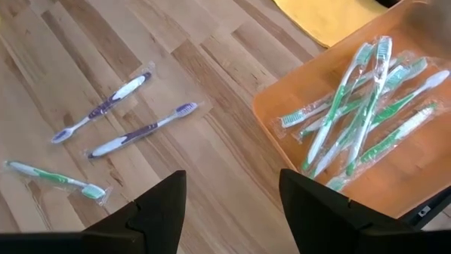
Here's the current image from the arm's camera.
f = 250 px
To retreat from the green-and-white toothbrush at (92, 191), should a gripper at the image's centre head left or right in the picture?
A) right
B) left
A) right

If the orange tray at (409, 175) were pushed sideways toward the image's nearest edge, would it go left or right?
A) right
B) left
A) right

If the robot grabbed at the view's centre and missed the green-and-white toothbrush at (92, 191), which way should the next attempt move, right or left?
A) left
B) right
A) left

